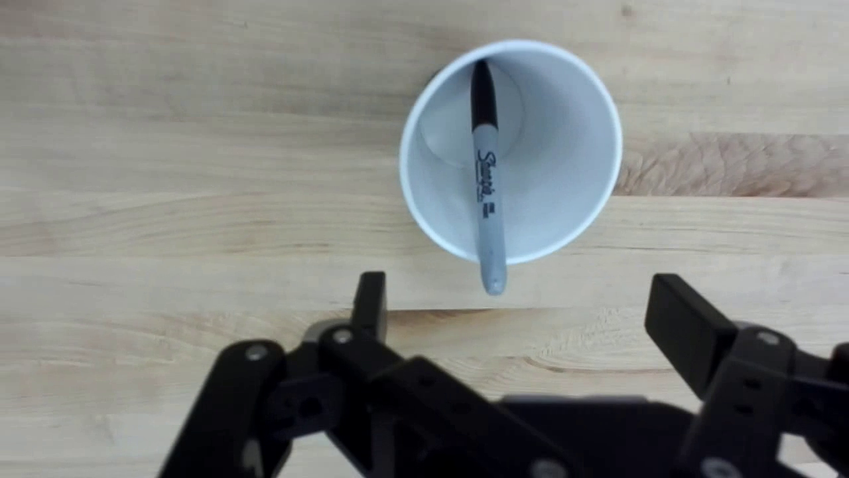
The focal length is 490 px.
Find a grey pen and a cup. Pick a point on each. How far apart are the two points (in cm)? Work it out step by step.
Grey pen: pixel (485, 113), depth: about 23.6 cm
Cup: pixel (558, 117), depth: about 23.4 cm
Offset in the image plane: about 3.5 cm
Depth offset = 23.6 - 23.4 = 0.2 cm
Total distance = sqrt(offset in the image plane^2 + depth offset^2) = sqrt(3.5^2 + 0.2^2) = 3.5 cm
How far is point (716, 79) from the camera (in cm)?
29.3
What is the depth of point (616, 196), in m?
0.322
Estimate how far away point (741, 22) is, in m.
0.279
